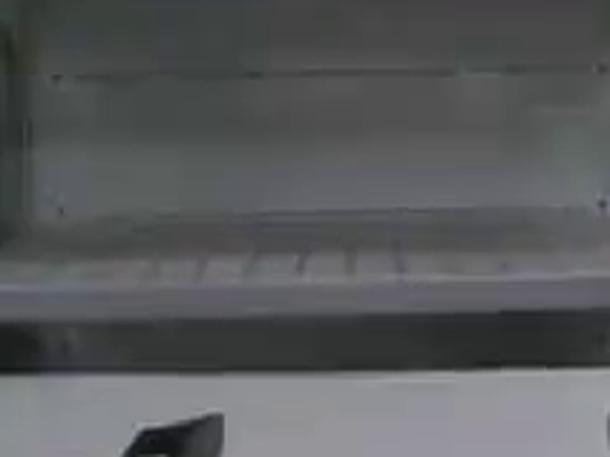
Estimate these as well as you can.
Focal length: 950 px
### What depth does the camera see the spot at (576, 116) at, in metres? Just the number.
1.355

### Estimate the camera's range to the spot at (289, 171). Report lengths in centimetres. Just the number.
138.7

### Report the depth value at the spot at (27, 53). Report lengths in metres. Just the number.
1.377

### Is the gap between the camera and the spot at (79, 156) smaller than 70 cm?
No

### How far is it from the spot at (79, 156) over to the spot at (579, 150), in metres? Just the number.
0.728

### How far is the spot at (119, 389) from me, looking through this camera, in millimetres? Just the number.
549

